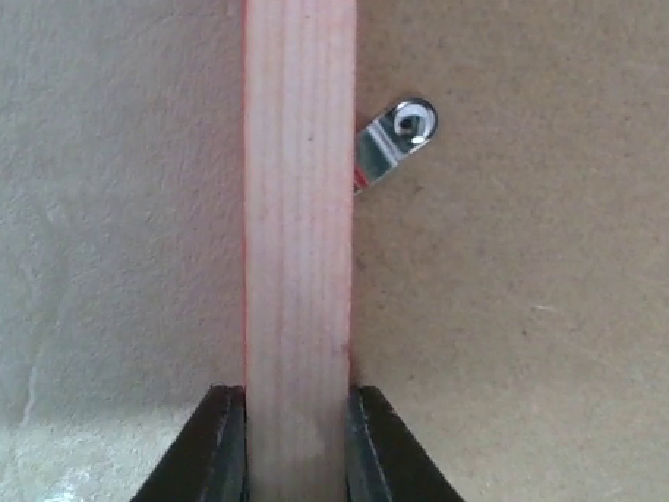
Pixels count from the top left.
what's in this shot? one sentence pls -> A gripper with dark fingers is around a pale wooden strip with reddish edges, with a small shiny metal clip sticking out beside it over a brown board-like surface.
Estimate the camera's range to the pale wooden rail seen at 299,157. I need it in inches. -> About 3.4 inches from the camera.
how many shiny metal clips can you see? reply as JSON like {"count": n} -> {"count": 1}
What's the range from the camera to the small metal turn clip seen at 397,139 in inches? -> It's about 4.0 inches away.
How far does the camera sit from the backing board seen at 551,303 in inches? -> Roughly 4.5 inches.
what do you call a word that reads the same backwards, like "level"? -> a palindrome
